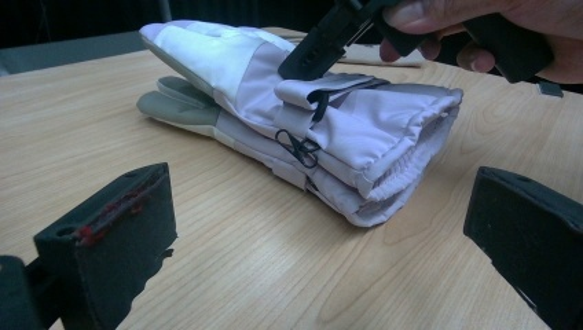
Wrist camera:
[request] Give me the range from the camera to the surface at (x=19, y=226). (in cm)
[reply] Approx. 17.0 centimeters.
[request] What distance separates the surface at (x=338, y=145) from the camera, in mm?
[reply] Approx. 157 millimeters.
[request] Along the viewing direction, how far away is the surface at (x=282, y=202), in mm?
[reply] Approx. 191 millimeters.
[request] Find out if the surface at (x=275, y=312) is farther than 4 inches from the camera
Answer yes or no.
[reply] Yes.
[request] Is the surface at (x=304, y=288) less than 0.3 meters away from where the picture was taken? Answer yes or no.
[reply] Yes.
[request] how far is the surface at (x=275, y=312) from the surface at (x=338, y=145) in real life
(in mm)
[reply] Approx. 86 millimeters.
